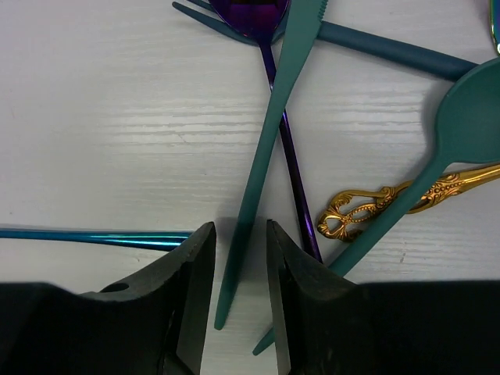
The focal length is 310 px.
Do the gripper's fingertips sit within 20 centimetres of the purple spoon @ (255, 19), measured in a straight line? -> yes
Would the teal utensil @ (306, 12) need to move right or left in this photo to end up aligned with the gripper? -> left
